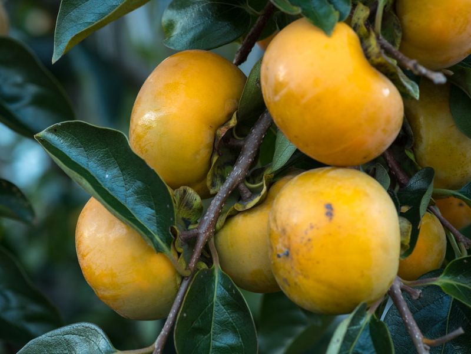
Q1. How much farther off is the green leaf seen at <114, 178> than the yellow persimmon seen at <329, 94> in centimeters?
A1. 6.8

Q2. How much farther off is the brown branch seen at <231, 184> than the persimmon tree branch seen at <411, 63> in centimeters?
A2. 7.5

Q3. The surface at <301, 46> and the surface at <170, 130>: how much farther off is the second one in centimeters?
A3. 7.3

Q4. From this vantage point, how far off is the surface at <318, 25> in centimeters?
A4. 42.3

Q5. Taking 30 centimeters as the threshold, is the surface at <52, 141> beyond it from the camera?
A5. Yes.

